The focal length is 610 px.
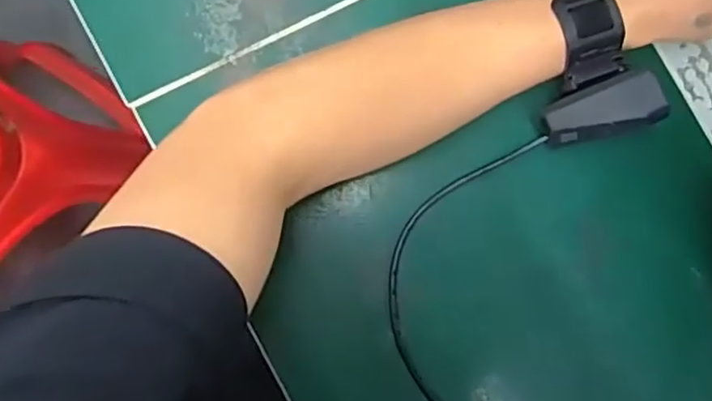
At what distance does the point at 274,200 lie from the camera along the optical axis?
294 mm

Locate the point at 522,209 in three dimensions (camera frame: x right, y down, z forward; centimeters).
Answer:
(10.5, 0.5, 37.2)

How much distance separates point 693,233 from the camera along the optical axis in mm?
357

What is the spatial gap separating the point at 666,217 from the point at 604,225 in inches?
1.54

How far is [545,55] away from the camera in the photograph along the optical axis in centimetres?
32.5

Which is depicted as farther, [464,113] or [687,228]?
[687,228]

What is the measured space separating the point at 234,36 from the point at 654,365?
0.326 meters

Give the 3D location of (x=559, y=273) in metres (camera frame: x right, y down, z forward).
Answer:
(0.130, 0.046, 0.379)

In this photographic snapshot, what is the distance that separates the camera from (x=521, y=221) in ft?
1.227

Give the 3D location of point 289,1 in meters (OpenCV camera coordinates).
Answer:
(-0.038, -0.121, 0.368)

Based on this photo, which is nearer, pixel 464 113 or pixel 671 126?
pixel 464 113

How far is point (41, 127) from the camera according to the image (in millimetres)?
722

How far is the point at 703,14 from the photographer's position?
1.034ft

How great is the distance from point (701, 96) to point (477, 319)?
0.204m

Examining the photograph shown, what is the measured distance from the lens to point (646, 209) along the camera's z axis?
14.46 inches

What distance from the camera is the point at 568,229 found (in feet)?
1.231

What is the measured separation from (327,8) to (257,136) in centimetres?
11.9

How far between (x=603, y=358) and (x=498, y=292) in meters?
0.079

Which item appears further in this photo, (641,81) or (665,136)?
(665,136)

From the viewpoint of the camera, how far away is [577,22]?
0.312m

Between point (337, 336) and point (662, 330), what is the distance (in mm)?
201
